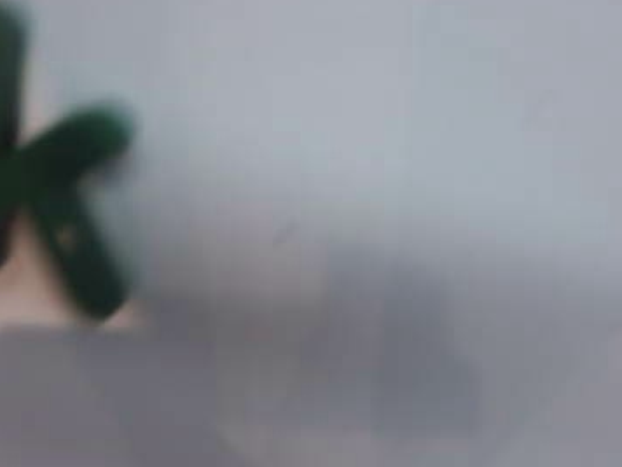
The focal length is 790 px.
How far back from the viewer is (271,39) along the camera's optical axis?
0.069m

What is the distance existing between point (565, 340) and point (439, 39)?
0.030m

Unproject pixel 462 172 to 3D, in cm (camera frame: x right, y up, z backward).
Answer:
(1.3, 0.5, -7.0)

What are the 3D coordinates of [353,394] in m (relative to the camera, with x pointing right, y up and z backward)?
(0.004, -0.016, -0.079)

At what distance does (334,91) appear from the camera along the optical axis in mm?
70

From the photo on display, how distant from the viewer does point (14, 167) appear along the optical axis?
0.073 metres

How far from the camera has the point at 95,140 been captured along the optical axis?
72 mm

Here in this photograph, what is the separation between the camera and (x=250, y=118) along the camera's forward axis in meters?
0.072

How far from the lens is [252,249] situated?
2.97 inches

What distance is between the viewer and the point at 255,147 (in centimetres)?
7.2

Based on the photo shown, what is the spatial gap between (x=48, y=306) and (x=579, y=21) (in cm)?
5.6

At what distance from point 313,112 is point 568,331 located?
0.031 meters

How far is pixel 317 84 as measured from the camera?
0.070m

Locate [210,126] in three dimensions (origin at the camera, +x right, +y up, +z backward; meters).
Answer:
(-0.009, 0.009, -0.072)

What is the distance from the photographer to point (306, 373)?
0.259 ft
